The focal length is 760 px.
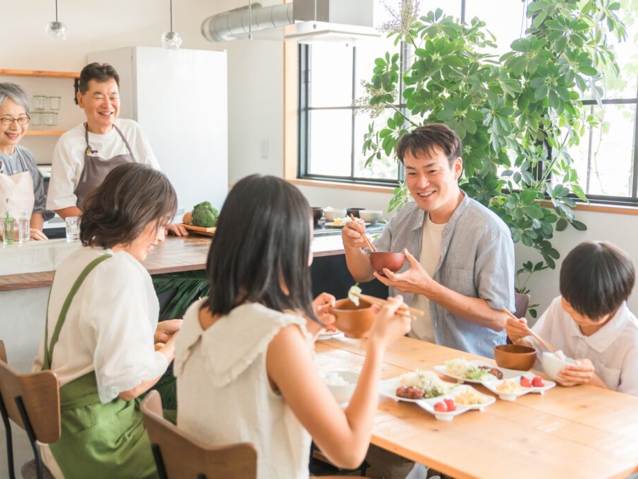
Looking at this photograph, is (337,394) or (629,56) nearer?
(337,394)

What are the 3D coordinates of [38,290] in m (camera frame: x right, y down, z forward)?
(-0.96, 0.17, 2.58)

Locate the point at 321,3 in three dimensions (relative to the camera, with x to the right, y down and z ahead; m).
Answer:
(0.01, -1.18, 3.80)

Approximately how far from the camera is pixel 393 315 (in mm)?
1440

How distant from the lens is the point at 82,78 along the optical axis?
352 cm

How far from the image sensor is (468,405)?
1.66 metres

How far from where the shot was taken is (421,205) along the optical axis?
2.57 m

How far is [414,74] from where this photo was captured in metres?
3.74

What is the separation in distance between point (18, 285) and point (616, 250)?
179cm

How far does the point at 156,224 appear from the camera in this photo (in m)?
1.87

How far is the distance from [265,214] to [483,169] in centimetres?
244

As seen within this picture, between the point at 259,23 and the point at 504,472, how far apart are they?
170 inches

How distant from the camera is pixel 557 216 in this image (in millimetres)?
3697

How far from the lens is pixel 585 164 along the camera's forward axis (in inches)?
154

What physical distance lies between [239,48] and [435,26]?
286 cm

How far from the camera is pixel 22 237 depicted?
9.07 ft

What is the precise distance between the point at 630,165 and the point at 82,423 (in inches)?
117

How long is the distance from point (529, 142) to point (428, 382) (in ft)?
7.50

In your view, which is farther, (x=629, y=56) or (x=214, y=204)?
(x=214, y=204)

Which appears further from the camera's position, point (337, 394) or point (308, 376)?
point (337, 394)

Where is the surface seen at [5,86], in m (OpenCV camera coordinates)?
(-1.32, -0.65, 3.20)

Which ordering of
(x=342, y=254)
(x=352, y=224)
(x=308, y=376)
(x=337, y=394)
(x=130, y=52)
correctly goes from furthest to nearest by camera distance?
(x=130, y=52)
(x=342, y=254)
(x=352, y=224)
(x=337, y=394)
(x=308, y=376)

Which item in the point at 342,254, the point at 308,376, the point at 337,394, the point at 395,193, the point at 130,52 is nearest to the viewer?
the point at 308,376
